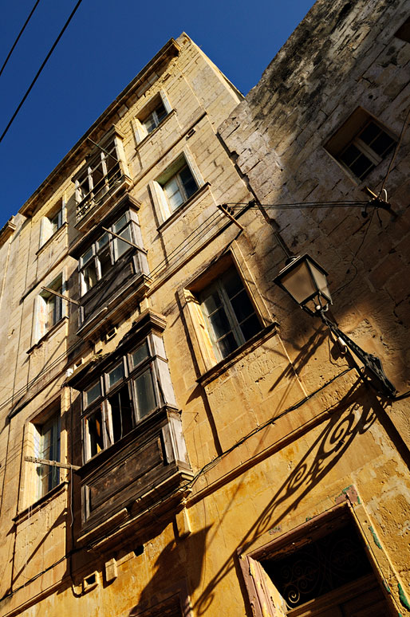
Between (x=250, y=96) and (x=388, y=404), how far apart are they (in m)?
6.72

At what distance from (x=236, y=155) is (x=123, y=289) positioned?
3.44 metres

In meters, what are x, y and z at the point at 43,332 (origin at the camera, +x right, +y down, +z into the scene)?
(-4.33, 0.63, 12.28)

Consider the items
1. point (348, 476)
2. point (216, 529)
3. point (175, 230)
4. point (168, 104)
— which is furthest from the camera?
point (168, 104)

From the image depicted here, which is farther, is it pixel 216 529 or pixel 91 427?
pixel 91 427

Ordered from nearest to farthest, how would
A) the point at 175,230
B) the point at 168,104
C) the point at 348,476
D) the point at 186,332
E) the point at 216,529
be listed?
1. the point at 348,476
2. the point at 216,529
3. the point at 186,332
4. the point at 175,230
5. the point at 168,104

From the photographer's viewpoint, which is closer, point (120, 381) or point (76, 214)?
point (120, 381)

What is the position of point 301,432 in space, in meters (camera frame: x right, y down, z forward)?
(1.11, 1.42, 5.25)

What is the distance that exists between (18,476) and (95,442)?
8.60ft

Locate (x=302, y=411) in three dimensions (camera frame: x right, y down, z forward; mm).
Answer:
(1147, 1213, 5379)

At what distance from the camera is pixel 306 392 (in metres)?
5.48

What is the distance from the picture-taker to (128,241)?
953cm

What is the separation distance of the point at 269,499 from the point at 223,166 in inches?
245

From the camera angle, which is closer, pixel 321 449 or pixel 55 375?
pixel 321 449

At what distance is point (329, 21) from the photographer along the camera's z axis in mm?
7914

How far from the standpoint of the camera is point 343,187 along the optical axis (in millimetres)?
6391

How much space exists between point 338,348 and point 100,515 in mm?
4238

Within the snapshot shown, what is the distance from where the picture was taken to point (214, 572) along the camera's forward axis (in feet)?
17.2

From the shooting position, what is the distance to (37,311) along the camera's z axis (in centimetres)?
1267

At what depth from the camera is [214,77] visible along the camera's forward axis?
36.8 ft

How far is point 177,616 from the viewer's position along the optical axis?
18.2 ft

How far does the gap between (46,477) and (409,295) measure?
24.7ft

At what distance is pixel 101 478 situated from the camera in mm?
7039
